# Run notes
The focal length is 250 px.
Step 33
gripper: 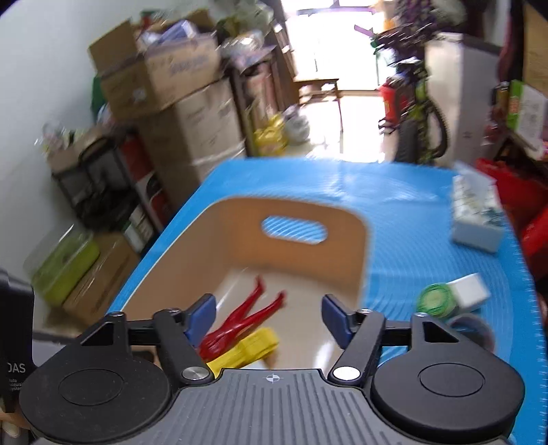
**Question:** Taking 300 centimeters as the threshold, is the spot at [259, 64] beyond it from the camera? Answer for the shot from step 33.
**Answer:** No

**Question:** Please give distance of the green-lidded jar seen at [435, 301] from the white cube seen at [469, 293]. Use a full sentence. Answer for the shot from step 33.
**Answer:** The direct distance between the green-lidded jar seen at [435, 301] and the white cube seen at [469, 293] works out to 5.6 centimeters.

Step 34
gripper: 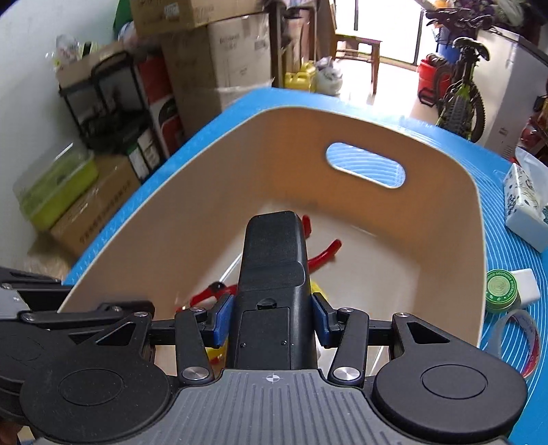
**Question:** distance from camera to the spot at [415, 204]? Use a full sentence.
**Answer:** The distance from the camera to the spot at [415, 204] is 21.8 centimeters.

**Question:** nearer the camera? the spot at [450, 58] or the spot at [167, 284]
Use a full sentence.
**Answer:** Of the spot at [450, 58] and the spot at [167, 284], the camera is closer to the spot at [167, 284].

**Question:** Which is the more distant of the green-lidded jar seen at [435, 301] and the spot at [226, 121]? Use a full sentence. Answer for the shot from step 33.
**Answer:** Seen from the camera, of the green-lidded jar seen at [435, 301] and the spot at [226, 121] the further one is the spot at [226, 121].

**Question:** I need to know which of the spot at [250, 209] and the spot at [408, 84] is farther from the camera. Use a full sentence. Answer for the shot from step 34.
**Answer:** When the spot at [250, 209] and the spot at [408, 84] are compared by camera distance, the farther is the spot at [408, 84].

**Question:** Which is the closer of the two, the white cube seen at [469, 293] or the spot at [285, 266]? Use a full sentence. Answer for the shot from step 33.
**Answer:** Of the white cube seen at [469, 293] and the spot at [285, 266], the lower depth value goes to the white cube seen at [469, 293].

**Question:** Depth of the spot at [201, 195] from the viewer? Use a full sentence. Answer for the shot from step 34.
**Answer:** The z-distance from the camera to the spot at [201, 195] is 19.4 centimeters.

